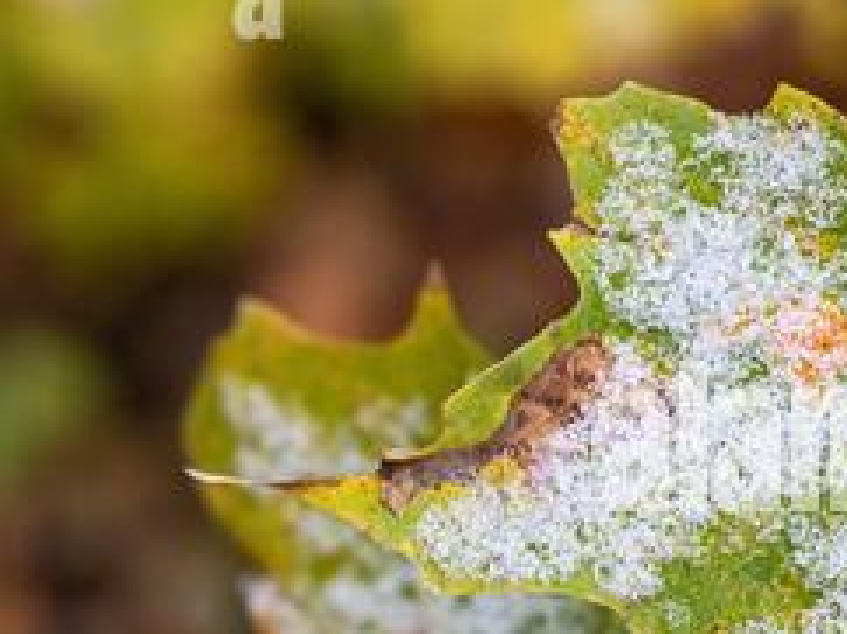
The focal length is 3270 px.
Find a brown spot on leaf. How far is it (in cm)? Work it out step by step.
Position in the image: (516, 429)
Endpoints: (386, 502), (610, 359)
Span in pixels = √((610 − 386)² + (502 − 359)²) = 266 px
True span ≈ 1.9 cm
Distance from the camera = focal length × true span / span in pixels = 3270 × 1.9 / 266 = 23.4 cm
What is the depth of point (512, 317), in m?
0.544
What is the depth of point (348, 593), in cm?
28.0
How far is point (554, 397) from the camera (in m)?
0.236
